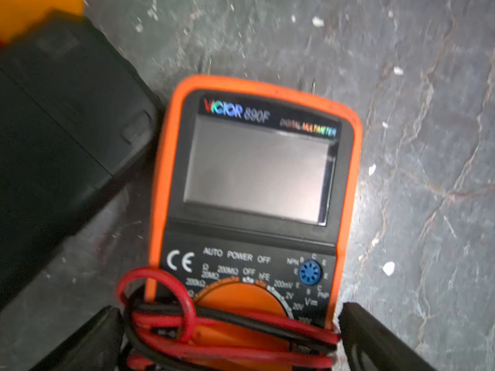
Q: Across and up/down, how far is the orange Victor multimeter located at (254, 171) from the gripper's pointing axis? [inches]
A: 0.3 inches to the right, 2.1 inches up
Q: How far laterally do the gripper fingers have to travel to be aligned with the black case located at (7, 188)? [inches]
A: 3.3 inches to the left
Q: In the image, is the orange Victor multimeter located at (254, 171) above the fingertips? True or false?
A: True
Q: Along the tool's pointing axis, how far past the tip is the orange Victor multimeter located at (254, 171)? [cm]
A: 1.9 centimeters
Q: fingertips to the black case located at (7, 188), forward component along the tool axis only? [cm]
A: 1.6 centimeters
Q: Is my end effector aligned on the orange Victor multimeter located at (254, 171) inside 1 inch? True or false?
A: False
